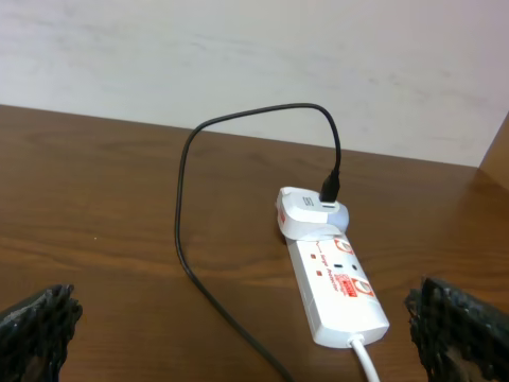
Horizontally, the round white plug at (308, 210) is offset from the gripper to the right.
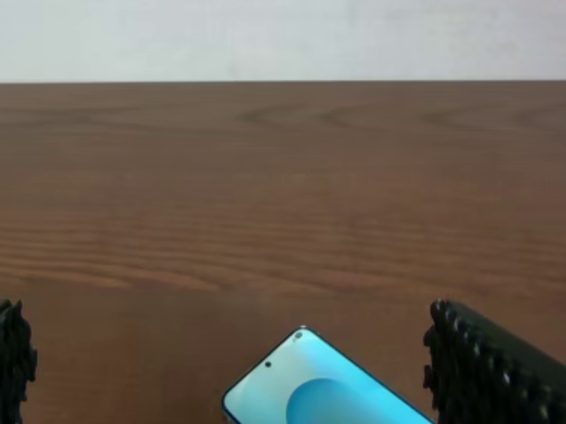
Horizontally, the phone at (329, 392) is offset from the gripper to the right.
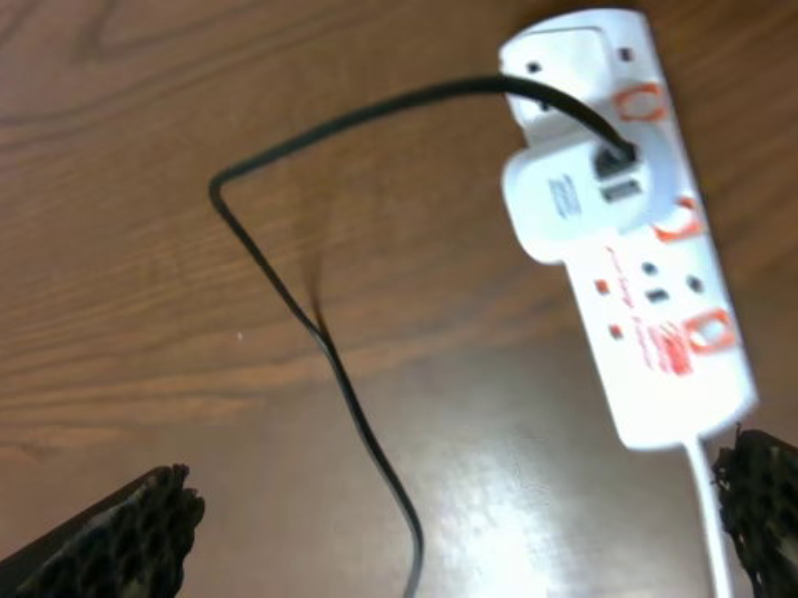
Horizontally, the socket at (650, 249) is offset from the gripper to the right.
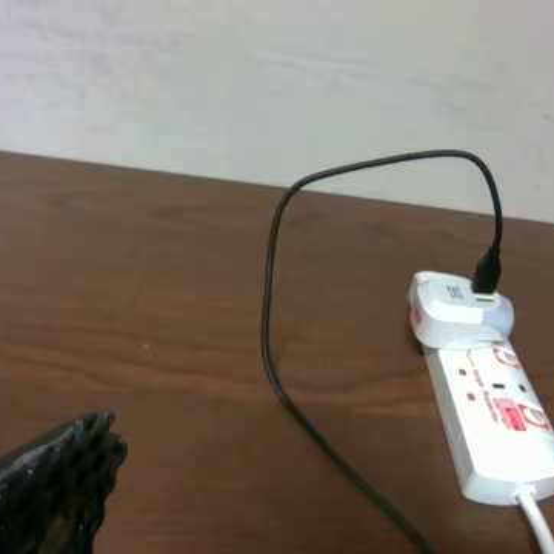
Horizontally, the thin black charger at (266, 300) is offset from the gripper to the left.
